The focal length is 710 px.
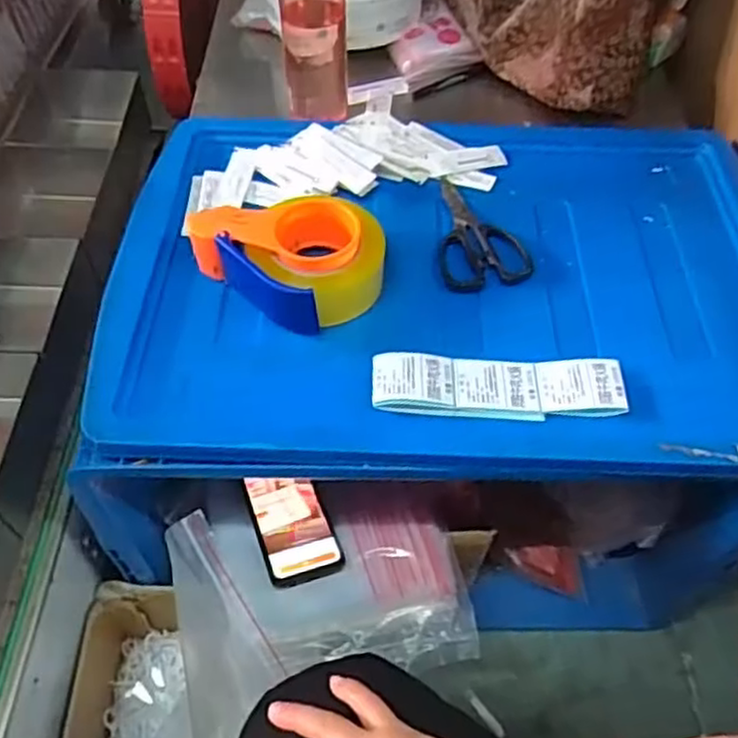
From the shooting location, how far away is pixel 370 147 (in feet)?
2.54

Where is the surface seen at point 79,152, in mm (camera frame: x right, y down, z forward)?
(-413, -309, 1007)

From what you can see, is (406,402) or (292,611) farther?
(292,611)

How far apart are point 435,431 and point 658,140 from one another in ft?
1.71

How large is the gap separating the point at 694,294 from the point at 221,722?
0.60m

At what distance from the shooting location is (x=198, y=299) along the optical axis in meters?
0.66

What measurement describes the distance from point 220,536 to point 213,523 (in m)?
0.02

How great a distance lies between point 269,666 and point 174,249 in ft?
1.32

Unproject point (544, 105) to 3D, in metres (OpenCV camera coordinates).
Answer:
(0.226, -0.339, 0.911)

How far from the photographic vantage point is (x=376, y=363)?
61.3 centimetres

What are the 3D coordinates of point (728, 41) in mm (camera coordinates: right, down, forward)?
(450, -409, 885)

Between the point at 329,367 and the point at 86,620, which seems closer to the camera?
the point at 329,367

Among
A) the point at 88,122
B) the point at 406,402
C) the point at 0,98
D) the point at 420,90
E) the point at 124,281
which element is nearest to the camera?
the point at 406,402

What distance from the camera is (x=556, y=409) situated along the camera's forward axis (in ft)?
1.95

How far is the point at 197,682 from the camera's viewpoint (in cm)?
64.1

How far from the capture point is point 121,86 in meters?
1.06

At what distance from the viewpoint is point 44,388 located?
2.212 feet

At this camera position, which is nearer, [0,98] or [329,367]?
[329,367]

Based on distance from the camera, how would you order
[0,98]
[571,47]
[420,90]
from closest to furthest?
[571,47] < [420,90] < [0,98]

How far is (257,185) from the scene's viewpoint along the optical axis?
0.77 m

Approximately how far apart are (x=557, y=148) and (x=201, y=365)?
494 millimetres

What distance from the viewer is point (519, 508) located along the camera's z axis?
91.7 centimetres

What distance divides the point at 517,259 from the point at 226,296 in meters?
0.29
